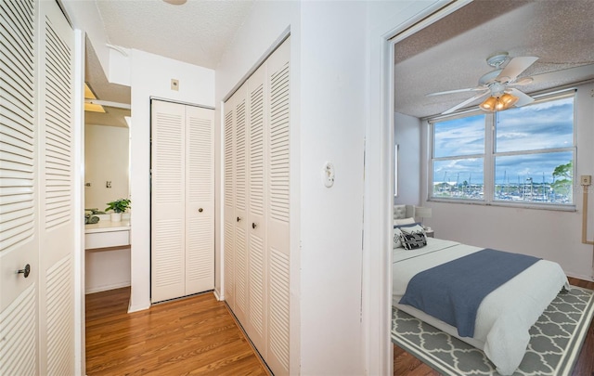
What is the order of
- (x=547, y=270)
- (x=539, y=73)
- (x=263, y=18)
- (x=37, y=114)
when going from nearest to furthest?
(x=37, y=114)
(x=263, y=18)
(x=547, y=270)
(x=539, y=73)

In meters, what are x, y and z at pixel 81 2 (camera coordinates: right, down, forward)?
(-1.28, -1.10, 1.43)

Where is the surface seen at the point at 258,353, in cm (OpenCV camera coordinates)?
(-28, 120, 175)

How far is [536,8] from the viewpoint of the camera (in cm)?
182

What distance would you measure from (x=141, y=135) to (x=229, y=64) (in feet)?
3.56

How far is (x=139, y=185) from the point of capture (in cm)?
233

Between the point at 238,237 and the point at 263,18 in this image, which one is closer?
the point at 263,18

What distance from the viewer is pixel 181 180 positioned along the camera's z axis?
99.8 inches

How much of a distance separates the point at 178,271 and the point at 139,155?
1.24 meters

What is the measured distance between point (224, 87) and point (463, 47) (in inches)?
92.7

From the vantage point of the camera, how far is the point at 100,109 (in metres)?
2.66

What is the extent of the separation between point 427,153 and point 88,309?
18.5 feet

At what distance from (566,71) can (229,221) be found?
430 centimetres

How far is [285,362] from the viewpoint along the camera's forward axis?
1370mm

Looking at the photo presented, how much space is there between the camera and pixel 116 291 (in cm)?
275

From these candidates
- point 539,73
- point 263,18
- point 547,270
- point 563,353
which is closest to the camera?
point 263,18

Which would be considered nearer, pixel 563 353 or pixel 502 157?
pixel 563 353

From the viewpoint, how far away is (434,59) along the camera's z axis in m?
2.60

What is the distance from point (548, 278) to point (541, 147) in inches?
94.6

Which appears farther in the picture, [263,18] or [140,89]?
[140,89]

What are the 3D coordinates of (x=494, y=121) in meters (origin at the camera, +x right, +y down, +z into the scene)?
(3.34, -1.13, 4.09)

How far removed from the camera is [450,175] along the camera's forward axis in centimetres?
469

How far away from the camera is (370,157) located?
1333 millimetres
